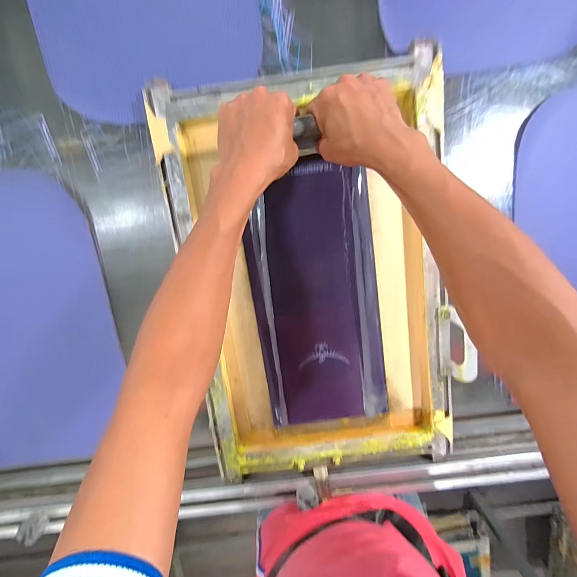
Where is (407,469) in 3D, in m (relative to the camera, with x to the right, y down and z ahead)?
(0.219, 0.333, 0.529)

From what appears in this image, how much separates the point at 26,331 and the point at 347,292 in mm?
599

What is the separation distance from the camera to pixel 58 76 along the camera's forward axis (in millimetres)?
436

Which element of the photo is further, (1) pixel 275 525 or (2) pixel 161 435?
(1) pixel 275 525

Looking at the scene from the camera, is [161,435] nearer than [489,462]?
Yes

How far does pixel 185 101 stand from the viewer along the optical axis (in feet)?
1.37

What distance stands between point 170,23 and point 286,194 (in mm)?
302

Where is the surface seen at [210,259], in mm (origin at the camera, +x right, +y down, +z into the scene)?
(-77, -29, 285)

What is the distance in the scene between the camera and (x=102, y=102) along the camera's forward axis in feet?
1.45

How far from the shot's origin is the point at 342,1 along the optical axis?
1.348ft

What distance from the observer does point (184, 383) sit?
0.869ft

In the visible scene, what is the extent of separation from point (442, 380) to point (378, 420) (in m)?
0.14

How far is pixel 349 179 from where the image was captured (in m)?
0.46

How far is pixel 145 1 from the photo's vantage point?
0.42 m

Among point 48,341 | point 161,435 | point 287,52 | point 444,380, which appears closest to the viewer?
point 161,435

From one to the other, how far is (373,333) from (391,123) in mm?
329

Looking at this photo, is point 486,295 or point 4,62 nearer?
point 486,295

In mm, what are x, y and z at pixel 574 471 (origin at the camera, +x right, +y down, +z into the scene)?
(183, 117, 184)

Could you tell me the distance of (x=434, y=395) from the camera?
49.9 cm

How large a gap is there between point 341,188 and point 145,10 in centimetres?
38.8

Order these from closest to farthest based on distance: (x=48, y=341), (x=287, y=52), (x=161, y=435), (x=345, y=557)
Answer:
1. (x=161, y=435)
2. (x=345, y=557)
3. (x=287, y=52)
4. (x=48, y=341)

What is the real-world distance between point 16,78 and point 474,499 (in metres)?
1.97

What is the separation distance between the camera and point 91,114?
0.44 metres
